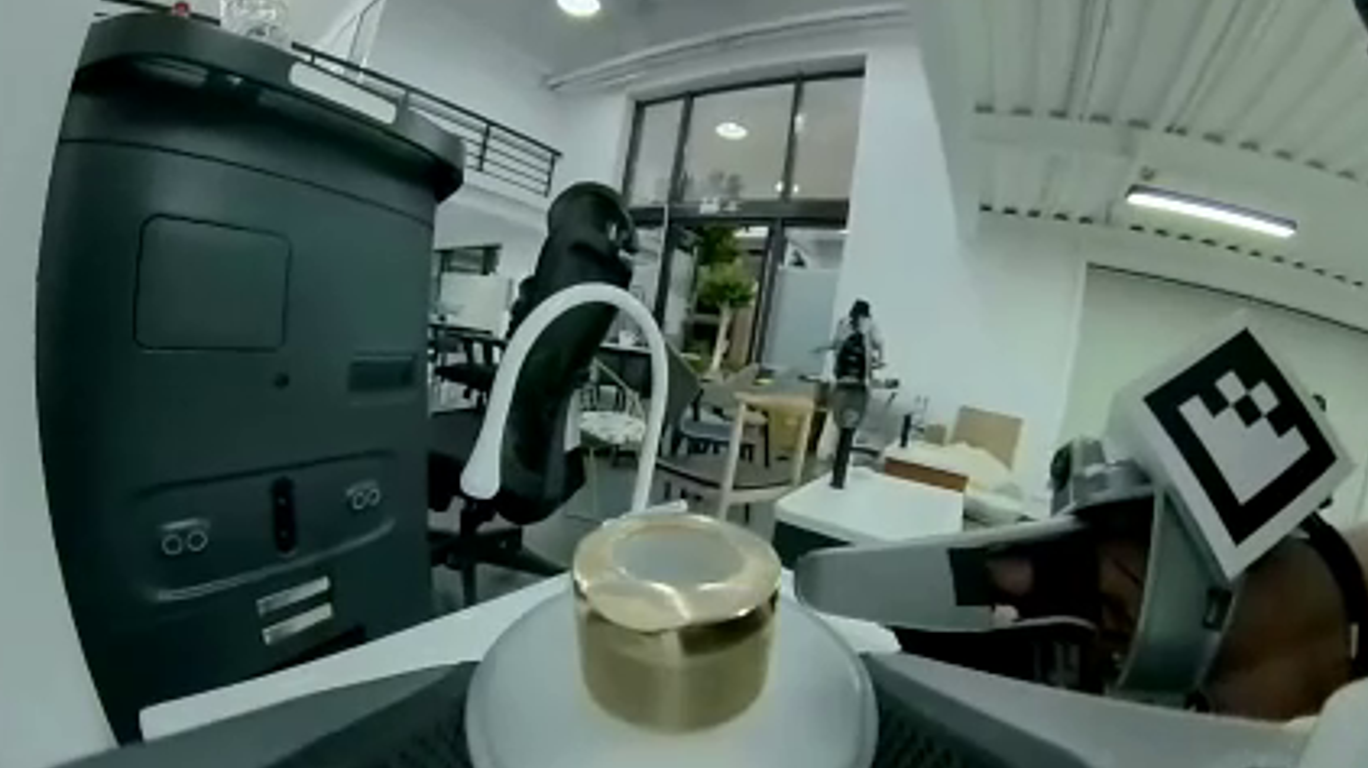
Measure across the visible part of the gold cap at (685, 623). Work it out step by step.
Actual size ≈ 2.5 cm
Endpoints: (578, 623), (773, 623)
Apparent size = 773 - 578 = 195 px
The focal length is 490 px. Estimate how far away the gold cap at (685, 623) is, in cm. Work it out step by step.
Distance from the camera = focal length × actual size / apparent size = 490 × 2.5 / 195 = 6.3 cm
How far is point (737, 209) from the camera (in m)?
5.560
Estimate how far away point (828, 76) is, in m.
4.827
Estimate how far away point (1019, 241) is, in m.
3.962
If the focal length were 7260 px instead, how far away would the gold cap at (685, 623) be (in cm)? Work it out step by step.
Distance from the camera = focal length × actual size / apparent size = 7260 × 2.5 / 195 = 93.1 cm
